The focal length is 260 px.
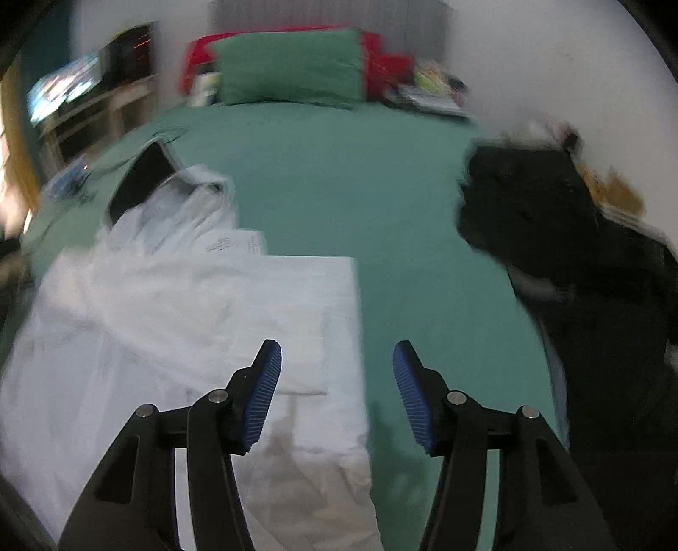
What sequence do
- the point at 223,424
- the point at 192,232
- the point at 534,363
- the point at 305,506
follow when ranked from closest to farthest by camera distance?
the point at 223,424
the point at 305,506
the point at 534,363
the point at 192,232

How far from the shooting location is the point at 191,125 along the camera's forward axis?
2.177ft

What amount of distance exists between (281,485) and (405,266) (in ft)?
0.817

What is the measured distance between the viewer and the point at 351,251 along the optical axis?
30.5 cm

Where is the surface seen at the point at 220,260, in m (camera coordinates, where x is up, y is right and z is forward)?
(0.025, -0.123, 0.259)

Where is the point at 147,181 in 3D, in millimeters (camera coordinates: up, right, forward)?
(164, -303, 316)

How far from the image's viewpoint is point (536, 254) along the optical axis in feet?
0.825

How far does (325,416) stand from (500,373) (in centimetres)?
17.2

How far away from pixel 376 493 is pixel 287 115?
0.885 m

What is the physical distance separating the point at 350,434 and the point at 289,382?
60 millimetres

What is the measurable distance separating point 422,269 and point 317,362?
0.545 feet

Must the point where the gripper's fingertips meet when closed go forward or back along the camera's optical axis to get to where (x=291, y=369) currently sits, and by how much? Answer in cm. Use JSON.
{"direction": "forward", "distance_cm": 6.3}

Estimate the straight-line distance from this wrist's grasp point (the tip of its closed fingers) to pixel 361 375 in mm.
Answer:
75

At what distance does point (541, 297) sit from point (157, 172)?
1.862ft

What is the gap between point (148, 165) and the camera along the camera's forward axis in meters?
0.301

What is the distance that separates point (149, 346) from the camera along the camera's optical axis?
0.632 ft

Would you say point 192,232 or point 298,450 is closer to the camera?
point 298,450

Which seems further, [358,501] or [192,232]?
[192,232]

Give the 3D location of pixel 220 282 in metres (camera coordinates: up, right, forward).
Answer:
(0.001, -0.117, 0.246)

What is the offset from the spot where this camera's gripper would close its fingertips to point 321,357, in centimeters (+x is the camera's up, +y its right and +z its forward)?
(-2.1, -1.4, 7.1)

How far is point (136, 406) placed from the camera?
6.11 inches

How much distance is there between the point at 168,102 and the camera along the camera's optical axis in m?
1.260

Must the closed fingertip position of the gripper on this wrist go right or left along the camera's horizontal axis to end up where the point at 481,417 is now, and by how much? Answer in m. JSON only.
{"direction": "right", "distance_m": 0.043}

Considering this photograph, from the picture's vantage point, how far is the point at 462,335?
0.783 feet

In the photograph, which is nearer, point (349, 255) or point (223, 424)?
point (223, 424)

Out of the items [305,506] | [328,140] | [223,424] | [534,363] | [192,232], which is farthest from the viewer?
[328,140]

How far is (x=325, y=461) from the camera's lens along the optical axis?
0.148 m
